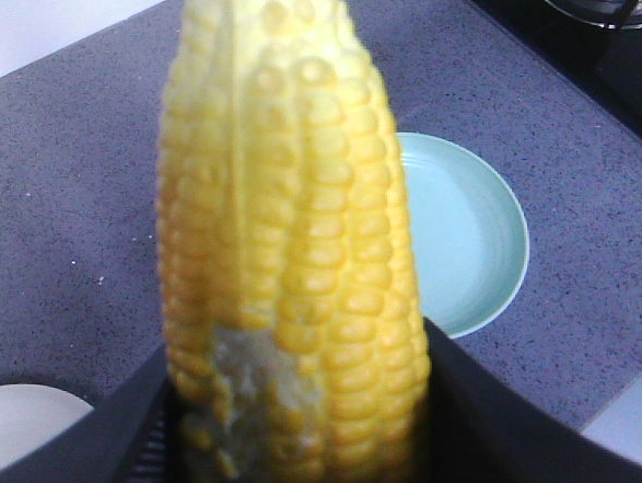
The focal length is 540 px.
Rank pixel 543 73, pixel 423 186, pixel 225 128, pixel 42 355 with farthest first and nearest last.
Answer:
pixel 543 73 > pixel 423 186 > pixel 42 355 > pixel 225 128

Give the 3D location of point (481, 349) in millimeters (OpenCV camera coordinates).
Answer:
(130, 87, 450)

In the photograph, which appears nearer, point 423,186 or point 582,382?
point 582,382

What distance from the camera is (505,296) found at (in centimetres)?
44.3

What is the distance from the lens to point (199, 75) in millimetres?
82

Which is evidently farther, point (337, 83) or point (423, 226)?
point (423, 226)

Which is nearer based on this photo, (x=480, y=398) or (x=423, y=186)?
(x=480, y=398)

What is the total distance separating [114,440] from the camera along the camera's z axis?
0.07m

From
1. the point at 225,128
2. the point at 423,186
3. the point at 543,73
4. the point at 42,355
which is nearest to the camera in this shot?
the point at 225,128

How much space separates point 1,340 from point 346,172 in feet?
1.50

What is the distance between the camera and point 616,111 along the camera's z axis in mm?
557

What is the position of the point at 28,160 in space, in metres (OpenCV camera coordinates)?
(-0.284, -0.079, 0.519)

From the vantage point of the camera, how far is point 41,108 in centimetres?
54.6

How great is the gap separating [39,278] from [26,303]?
0.077 feet

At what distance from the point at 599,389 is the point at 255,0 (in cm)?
45.3

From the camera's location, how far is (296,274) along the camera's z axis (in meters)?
0.08

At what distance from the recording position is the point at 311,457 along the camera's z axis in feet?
0.28

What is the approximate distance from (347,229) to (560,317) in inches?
17.02

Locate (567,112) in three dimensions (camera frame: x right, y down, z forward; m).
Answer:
(0.249, -0.131, 0.559)

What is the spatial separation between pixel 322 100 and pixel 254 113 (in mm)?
11

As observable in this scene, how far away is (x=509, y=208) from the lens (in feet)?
1.58

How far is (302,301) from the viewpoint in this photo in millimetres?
83
